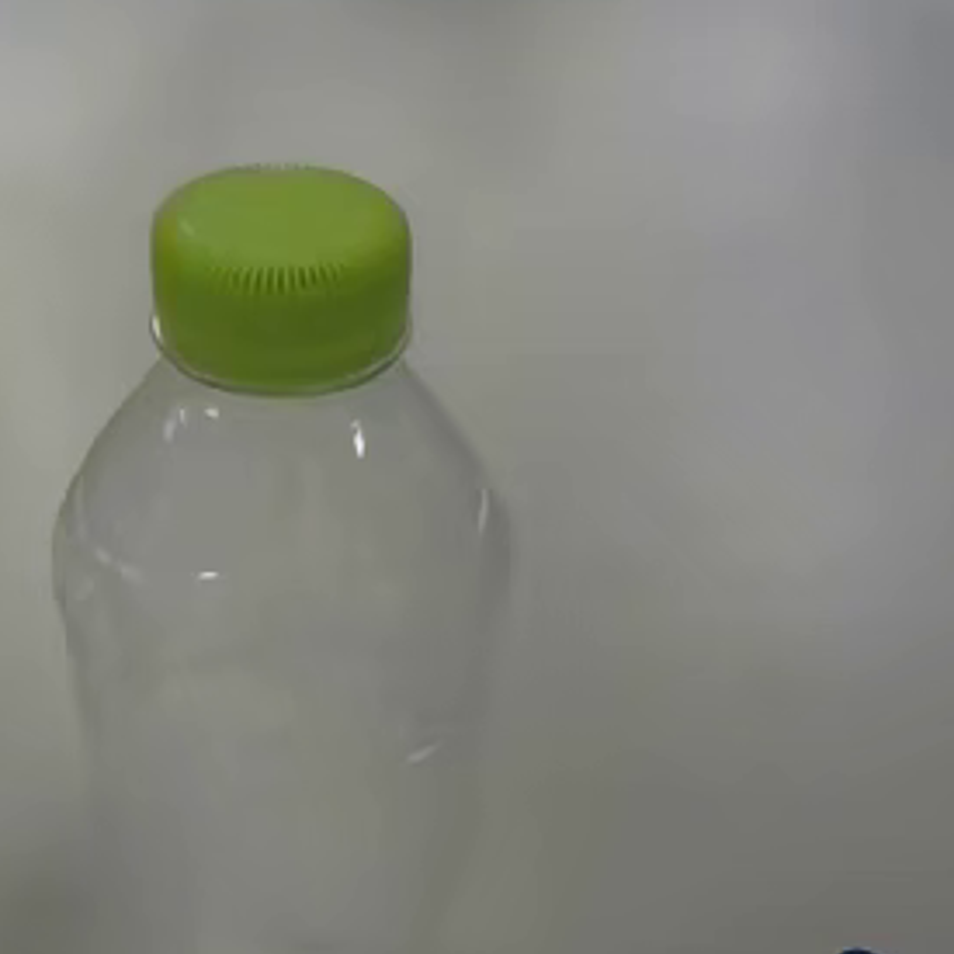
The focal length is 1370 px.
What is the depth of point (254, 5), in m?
0.75
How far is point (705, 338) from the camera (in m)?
0.51
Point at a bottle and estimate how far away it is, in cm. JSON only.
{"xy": [282, 605], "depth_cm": 17.1}
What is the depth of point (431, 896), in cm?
33.5
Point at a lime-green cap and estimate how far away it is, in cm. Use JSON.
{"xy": [241, 279], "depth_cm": 15.2}
